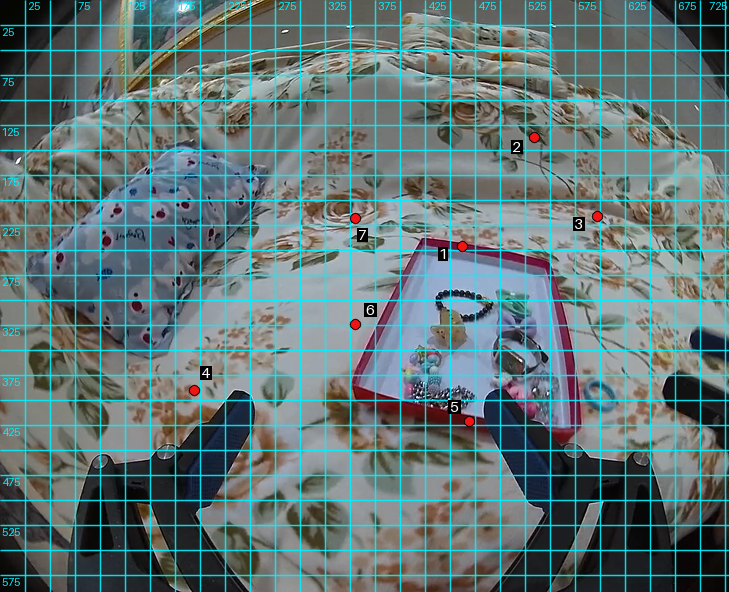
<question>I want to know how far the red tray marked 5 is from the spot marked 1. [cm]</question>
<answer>28.9 cm.</answer>
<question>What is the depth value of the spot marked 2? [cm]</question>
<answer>48.9 cm.</answer>
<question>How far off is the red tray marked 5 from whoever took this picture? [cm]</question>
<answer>20.9 cm.</answer>
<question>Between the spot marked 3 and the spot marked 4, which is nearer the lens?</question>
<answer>The spot marked 4.</answer>
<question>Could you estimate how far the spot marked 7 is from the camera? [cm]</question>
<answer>58.5 cm.</answer>
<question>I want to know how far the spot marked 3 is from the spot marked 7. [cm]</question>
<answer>60.7 cm.</answer>
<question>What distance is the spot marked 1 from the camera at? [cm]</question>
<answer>41.5 cm.</answer>
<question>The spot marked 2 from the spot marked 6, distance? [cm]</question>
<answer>61.4 cm.</answer>
